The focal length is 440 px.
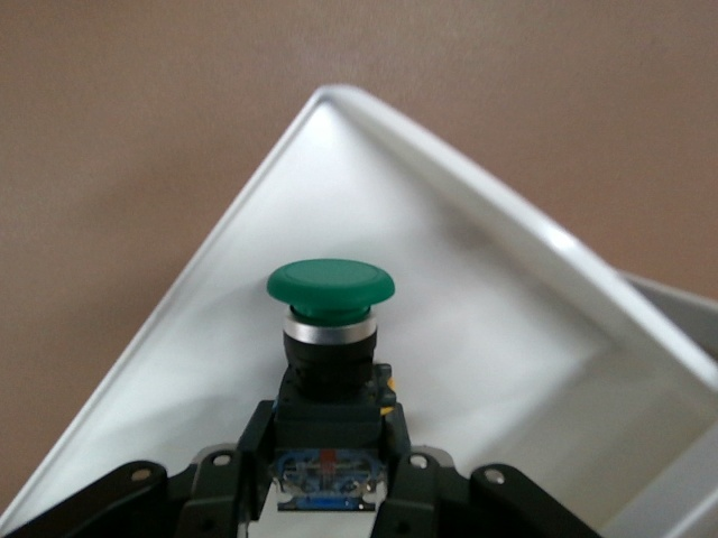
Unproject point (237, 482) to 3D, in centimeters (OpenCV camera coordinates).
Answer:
(-3.1, 5.3, 10.8)

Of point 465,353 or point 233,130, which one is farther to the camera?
point 233,130

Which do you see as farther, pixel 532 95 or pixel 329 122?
pixel 532 95

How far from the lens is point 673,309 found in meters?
0.246

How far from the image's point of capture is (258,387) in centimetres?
17.4

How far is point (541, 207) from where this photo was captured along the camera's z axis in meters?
0.239

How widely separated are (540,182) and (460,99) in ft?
0.206

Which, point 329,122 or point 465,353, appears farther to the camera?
point 465,353

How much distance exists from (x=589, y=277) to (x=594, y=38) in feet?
0.457

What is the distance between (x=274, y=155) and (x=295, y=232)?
6.9 cm

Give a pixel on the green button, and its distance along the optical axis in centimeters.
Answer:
(330,319), 13.0 centimeters

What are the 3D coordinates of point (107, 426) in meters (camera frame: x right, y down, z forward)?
(-0.106, 0.065, 0.179)

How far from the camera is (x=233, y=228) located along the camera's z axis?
0.519 feet

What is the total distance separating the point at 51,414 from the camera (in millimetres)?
245

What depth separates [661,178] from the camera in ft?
0.791

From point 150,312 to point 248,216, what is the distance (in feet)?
0.383

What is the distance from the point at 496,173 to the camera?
9.18 inches

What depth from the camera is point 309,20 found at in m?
0.209
